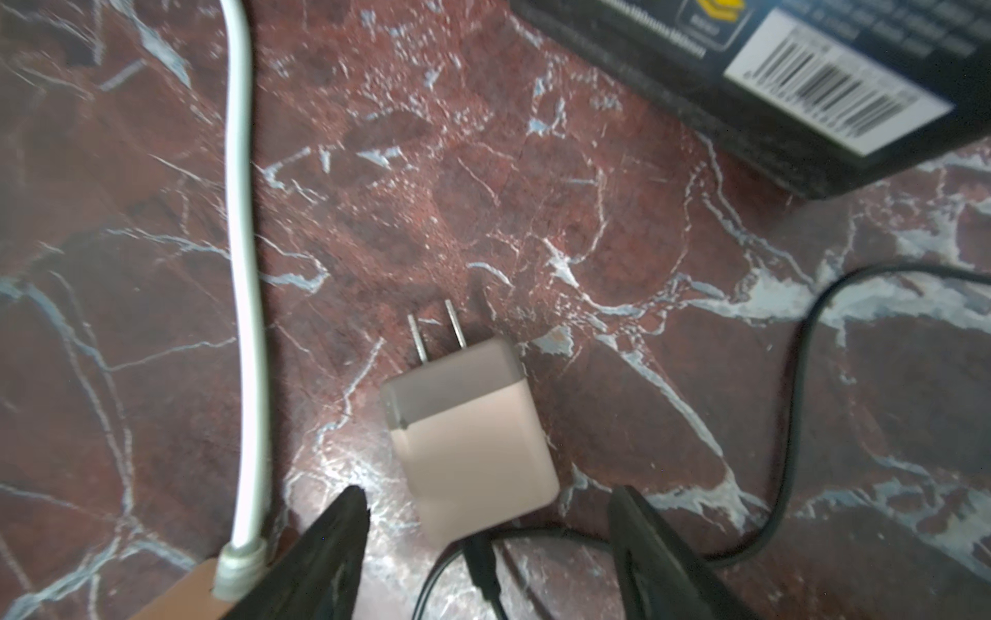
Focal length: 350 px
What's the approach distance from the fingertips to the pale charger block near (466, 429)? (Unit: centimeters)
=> 1.0 centimeters
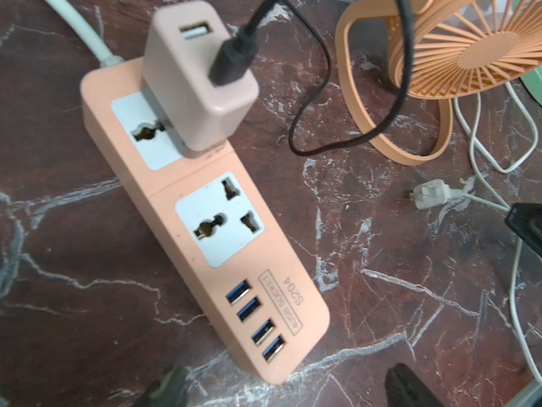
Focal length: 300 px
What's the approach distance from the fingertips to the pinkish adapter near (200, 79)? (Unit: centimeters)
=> 5.0 centimeters
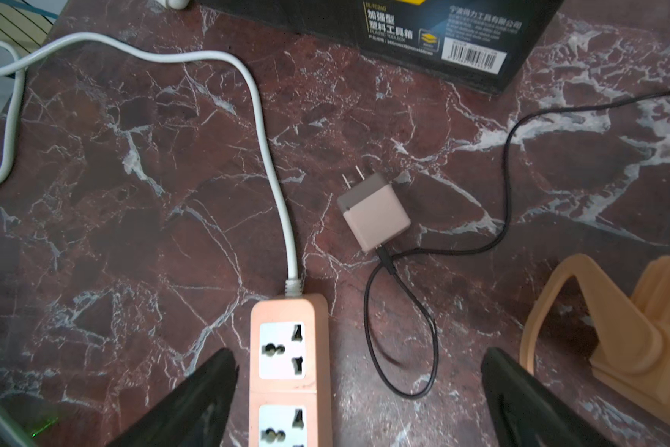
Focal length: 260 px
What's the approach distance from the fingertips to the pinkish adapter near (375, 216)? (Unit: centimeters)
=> 10.6 centimeters
